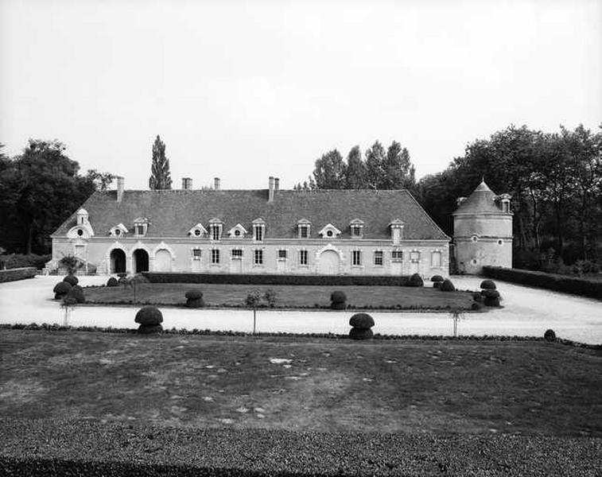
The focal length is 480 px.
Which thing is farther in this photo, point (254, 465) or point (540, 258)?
point (540, 258)

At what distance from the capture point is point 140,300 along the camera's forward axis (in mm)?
24969

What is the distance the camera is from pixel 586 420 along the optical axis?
29.2 feet

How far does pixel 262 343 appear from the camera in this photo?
1504cm

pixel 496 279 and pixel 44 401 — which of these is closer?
pixel 44 401

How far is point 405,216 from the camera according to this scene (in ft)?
132

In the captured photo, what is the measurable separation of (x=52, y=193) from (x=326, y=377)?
4787 centimetres

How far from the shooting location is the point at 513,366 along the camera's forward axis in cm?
1273

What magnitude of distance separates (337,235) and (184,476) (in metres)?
34.0

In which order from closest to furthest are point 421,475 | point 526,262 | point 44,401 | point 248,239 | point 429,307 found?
point 421,475 → point 44,401 → point 429,307 → point 248,239 → point 526,262

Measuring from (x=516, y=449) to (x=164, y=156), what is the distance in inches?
2338

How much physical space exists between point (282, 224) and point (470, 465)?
35072 millimetres

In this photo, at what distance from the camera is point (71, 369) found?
12.1m

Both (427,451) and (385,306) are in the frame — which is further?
(385,306)

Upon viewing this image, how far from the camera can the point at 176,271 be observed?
3991cm

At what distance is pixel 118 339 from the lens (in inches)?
613

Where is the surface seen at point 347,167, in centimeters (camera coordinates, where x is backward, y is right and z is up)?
(-6694, 640, 987)

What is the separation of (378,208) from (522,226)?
22.1 meters

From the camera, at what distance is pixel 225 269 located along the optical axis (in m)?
39.7

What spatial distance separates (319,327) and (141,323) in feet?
21.2

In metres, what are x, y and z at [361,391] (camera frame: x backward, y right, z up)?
(-10.59, 1.33, -3.36)

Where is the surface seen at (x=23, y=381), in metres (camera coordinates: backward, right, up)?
(-11.02, -6.33, -3.28)

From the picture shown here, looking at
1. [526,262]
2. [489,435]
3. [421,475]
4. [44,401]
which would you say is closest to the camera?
[421,475]
